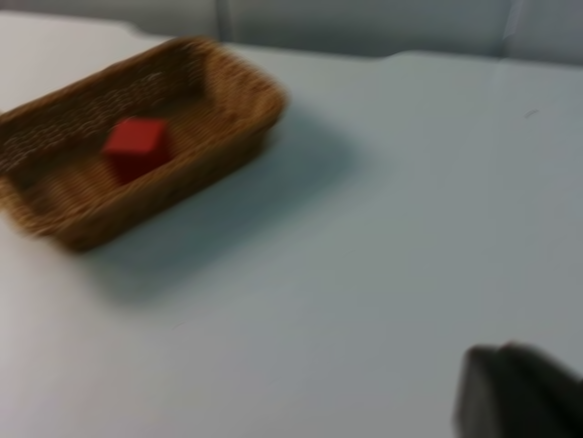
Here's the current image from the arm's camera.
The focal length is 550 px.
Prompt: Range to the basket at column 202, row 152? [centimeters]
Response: 52.7

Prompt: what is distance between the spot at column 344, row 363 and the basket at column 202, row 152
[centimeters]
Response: 23.6

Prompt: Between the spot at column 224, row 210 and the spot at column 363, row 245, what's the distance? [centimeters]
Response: 14.6

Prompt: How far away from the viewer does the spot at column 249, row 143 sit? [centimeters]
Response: 58.6

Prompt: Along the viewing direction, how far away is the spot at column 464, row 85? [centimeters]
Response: 70.4

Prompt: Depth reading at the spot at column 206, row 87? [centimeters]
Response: 68.2

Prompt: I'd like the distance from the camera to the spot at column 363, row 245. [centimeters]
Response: 52.9

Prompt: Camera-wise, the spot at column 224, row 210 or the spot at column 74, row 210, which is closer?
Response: spot at column 74, row 210

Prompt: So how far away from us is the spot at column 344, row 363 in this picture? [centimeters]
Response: 44.5

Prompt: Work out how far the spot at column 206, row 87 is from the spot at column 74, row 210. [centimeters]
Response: 26.8

